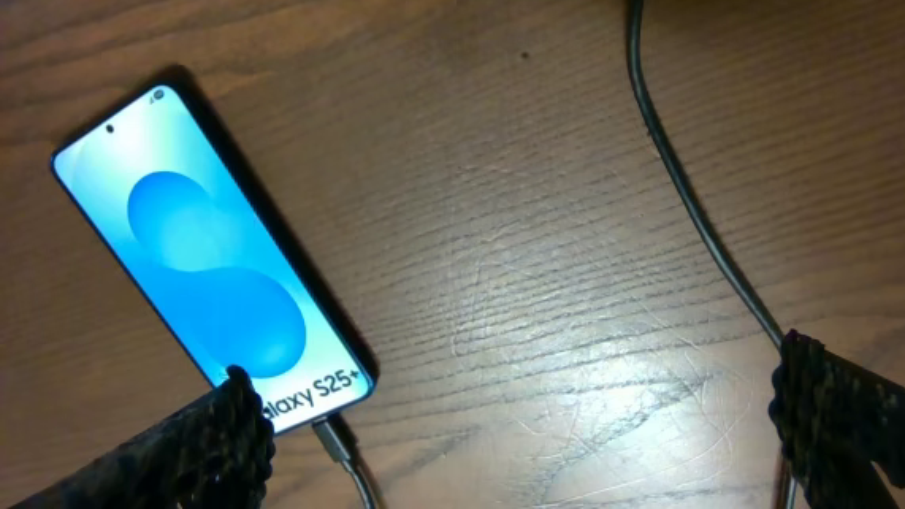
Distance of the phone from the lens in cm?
~20.8 centimeters
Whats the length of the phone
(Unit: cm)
~15.4 centimeters
